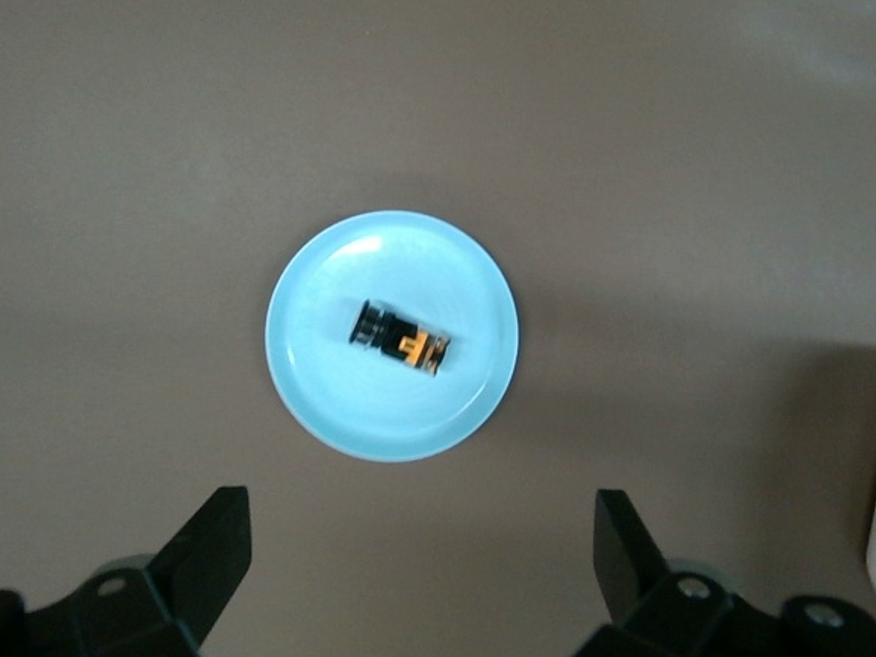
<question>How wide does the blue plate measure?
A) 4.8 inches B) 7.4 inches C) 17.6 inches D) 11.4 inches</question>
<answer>B)</answer>
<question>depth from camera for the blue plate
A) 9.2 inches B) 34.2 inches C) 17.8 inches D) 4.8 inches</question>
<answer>C)</answer>
